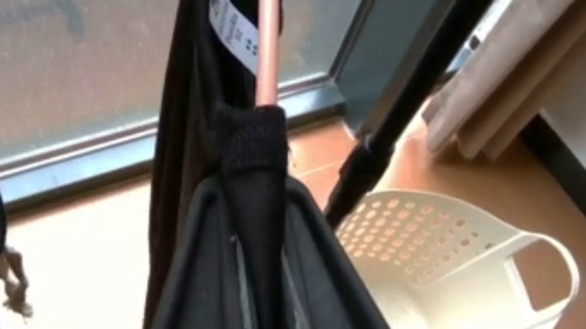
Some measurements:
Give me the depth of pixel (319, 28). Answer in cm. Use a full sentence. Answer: The estimated depth of pixel (319, 28) from the camera is 136 centimeters.
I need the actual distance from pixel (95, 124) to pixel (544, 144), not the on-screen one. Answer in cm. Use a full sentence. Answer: The real-world distance between pixel (95, 124) and pixel (544, 144) is approximately 122 centimeters.
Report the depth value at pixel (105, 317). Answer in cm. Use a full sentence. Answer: Pixel (105, 317) appears at a camera distance of 109 centimeters.
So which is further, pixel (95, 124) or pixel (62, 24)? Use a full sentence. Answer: Comparing pixel (62, 24) and pixel (95, 124), the more distant object is pixel (95, 124).
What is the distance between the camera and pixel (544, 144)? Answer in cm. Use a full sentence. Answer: Seen from the camera, pixel (544, 144) lies at a depth of 166 centimeters.
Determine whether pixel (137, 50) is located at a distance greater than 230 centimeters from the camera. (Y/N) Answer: N
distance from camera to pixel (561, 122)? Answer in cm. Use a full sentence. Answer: The estimated depth of pixel (561, 122) from the camera is 161 centimeters.
